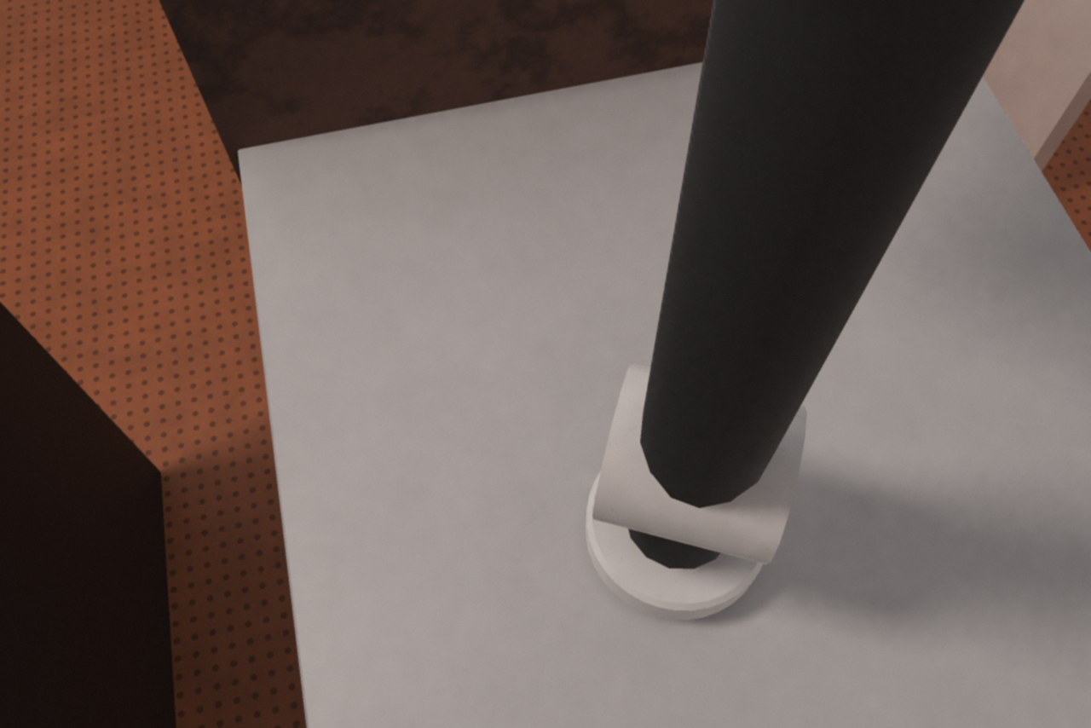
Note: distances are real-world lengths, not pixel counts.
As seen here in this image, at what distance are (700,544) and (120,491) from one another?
0.959 metres

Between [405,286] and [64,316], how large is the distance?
1.026m

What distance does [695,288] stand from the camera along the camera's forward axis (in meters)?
0.369

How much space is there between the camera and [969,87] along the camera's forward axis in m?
0.256

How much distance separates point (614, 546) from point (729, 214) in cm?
42.0

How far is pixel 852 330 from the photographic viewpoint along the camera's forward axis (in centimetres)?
81.9

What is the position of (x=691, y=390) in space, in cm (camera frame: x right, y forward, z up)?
(6.6, 43.9, -1.2)

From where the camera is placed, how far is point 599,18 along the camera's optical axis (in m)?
0.884

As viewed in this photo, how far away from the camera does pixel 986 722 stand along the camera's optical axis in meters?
0.671

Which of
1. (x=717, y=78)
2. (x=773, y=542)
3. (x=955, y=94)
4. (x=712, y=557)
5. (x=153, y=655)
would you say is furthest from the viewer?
(x=153, y=655)

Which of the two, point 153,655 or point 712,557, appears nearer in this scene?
point 712,557

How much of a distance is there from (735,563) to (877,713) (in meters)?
0.139

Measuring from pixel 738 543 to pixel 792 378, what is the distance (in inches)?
7.96

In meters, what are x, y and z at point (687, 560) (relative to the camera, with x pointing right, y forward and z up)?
(0.097, 0.671, -0.135)

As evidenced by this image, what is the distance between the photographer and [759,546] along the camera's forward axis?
578 millimetres

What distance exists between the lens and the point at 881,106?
0.249m

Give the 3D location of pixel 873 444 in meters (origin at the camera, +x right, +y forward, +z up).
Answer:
(0.258, 0.770, -0.063)

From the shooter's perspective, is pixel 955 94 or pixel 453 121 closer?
pixel 955 94

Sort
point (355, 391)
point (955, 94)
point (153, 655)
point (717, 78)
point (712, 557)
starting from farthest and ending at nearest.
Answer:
point (153, 655) > point (355, 391) > point (712, 557) > point (717, 78) > point (955, 94)

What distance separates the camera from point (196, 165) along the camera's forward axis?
1.766 metres

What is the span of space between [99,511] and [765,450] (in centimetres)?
97.7

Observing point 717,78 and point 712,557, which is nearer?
point 717,78

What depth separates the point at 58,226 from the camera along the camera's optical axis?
1705mm
